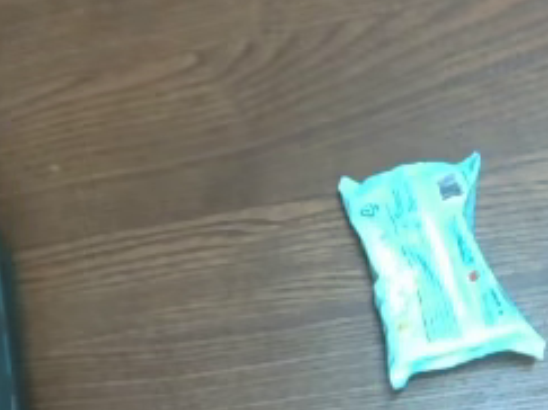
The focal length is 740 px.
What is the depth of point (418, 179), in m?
0.42
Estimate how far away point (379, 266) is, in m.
0.41
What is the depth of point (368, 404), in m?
0.41
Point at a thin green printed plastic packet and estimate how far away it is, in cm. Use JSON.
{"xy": [452, 321], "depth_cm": 38.8}
